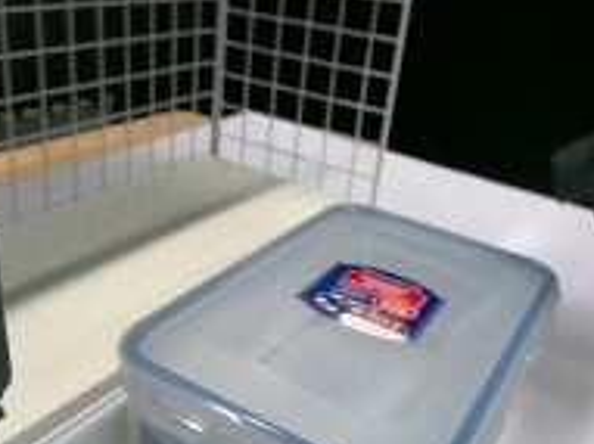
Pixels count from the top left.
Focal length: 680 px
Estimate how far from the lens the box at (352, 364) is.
0.24 m from the camera.

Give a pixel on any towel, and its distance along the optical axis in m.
I can't see the towel here.

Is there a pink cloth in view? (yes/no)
no

